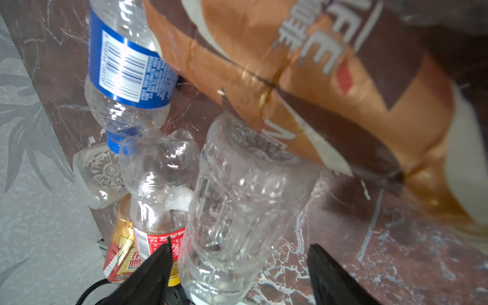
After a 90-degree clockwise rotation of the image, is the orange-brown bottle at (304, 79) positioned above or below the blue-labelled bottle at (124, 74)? Below
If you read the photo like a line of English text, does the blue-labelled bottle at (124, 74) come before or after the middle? Before
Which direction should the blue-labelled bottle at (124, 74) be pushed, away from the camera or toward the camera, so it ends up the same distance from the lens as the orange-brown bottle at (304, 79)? Toward the camera
